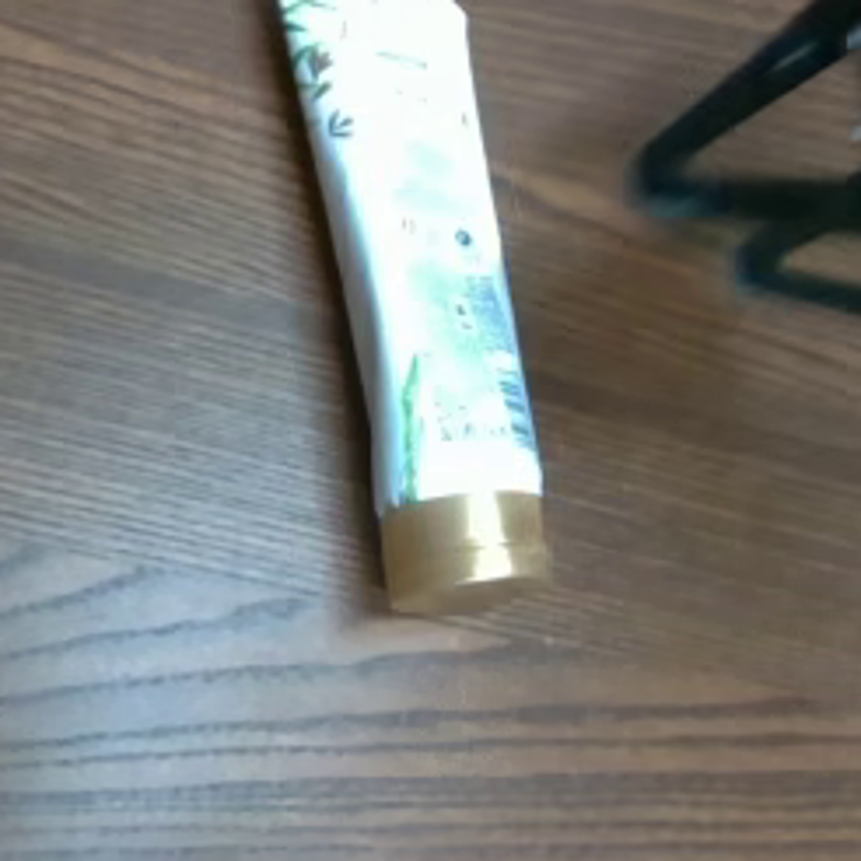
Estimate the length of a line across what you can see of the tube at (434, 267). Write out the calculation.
Actual size ≈ 5.1 cm
Edge pixels: (345, 285), (503, 255)
Size in the image = √((503 - 345)² + (285 - 255)²) = 161 px
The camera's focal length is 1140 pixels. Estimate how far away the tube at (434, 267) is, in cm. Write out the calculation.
Distance = focal length × actual size / size in the image = 1140 × 5.1 / 161 = 36.1 cm
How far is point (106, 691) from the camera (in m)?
0.32
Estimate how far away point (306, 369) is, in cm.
35.8
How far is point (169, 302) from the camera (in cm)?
35.1
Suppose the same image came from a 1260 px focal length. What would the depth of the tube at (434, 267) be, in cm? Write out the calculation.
Distance = focal length × actual size / size in the image = 1260 × 5.1 / 161 = 39.9 cm
